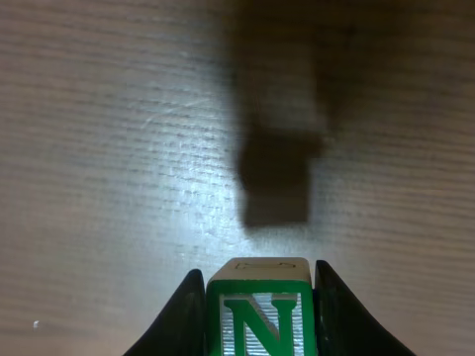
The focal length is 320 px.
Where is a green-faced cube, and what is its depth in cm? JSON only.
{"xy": [260, 321], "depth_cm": 7.8}
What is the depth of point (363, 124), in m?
0.11
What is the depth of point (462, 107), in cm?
10.5
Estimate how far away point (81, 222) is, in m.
0.14
